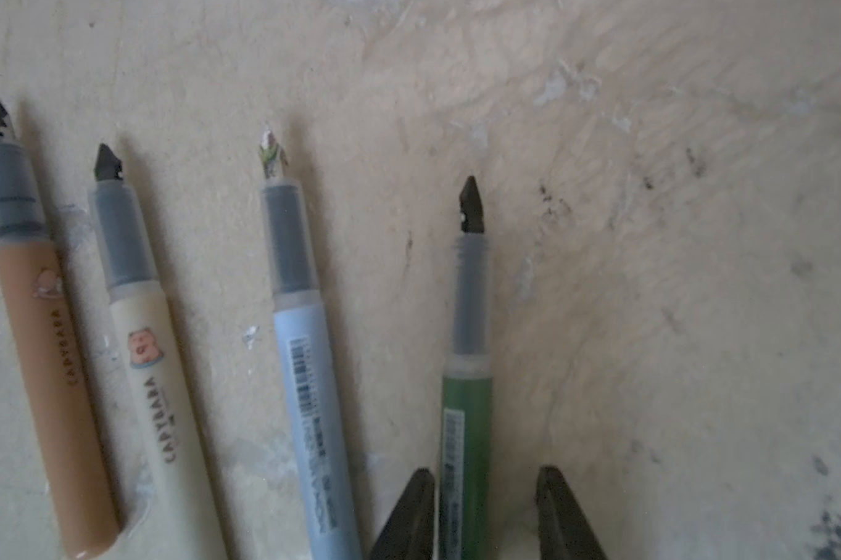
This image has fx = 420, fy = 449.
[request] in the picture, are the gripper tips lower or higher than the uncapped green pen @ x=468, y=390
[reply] lower
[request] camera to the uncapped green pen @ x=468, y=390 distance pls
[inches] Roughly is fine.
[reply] 4 inches
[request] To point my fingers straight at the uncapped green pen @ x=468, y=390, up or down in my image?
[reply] up
